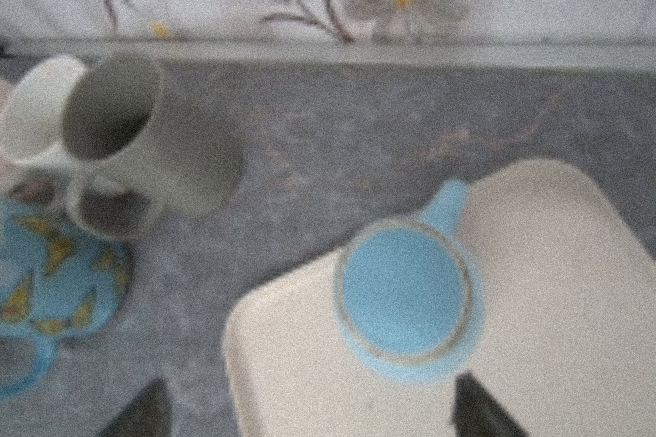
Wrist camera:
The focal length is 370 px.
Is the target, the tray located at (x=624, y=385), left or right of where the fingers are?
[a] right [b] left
a
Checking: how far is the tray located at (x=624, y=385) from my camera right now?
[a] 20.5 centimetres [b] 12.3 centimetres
a
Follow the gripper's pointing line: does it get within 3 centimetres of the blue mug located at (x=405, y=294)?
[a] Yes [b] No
b
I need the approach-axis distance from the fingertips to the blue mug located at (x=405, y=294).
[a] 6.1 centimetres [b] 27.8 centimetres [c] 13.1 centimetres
a
